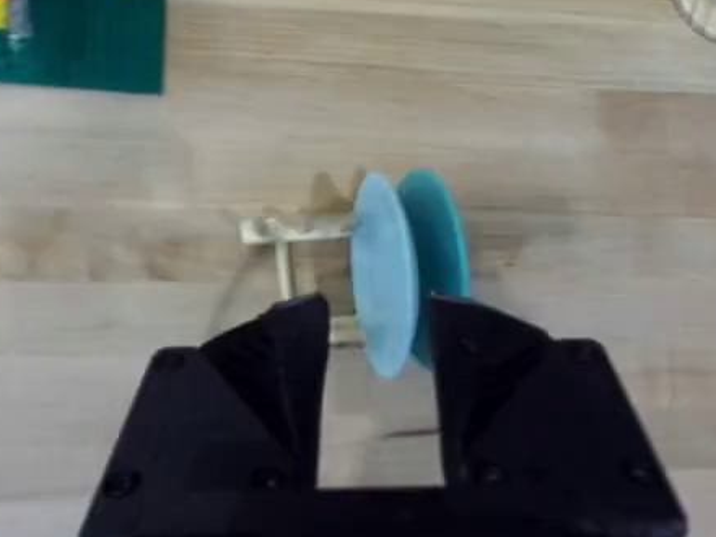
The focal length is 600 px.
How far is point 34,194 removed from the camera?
37.2 centimetres

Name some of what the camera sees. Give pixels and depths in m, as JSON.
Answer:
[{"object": "teal plate", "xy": [440, 251], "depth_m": 0.302}, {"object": "light blue plate", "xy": [381, 292], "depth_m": 0.328}]

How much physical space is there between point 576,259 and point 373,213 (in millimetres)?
171

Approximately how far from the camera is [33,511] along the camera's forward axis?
36.8cm

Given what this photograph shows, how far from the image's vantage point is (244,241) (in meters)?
0.385

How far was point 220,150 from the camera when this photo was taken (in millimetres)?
385

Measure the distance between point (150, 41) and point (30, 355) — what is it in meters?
0.209

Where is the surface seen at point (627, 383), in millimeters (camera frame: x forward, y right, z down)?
(417, 190, 81)

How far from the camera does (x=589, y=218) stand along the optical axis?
0.416m

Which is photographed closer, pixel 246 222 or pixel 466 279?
pixel 466 279

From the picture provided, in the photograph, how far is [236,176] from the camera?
386 mm

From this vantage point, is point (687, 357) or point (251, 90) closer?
point (251, 90)

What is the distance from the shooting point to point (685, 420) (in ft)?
1.383

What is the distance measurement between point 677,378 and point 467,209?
196 millimetres

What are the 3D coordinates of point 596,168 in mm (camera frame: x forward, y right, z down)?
(417, 169, -71)

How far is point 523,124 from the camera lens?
41.1cm

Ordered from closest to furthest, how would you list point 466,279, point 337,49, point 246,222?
point 466,279, point 246,222, point 337,49

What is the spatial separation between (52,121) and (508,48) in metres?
0.302
